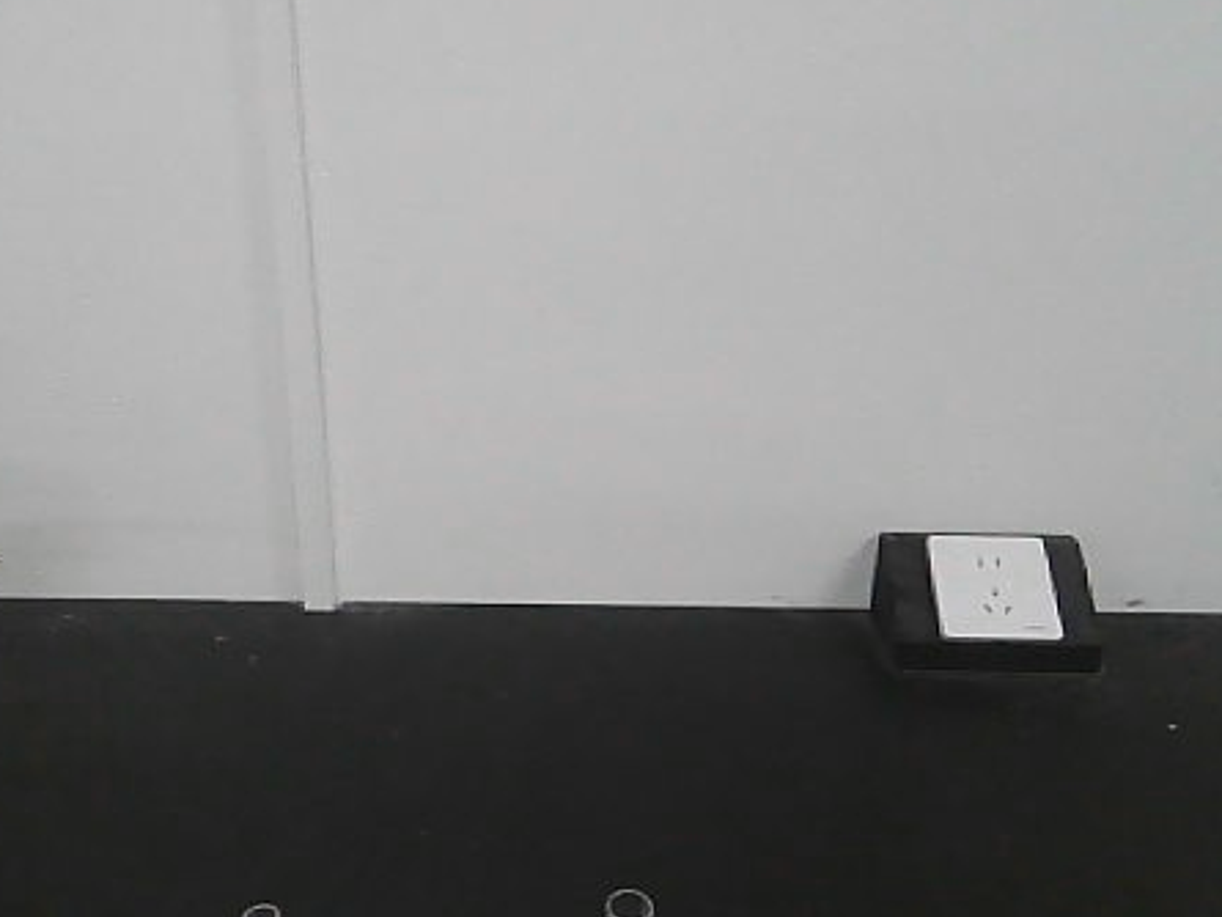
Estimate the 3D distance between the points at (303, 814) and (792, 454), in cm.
44.2
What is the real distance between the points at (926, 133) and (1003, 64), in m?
0.064
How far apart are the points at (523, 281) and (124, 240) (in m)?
0.286
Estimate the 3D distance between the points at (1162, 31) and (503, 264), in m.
0.459
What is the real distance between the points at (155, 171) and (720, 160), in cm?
39.2
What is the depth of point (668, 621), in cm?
105.6
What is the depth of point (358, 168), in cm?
93.4
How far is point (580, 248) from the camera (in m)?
0.955
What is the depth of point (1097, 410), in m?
1.000
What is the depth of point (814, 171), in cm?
92.7
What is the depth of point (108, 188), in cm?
95.0
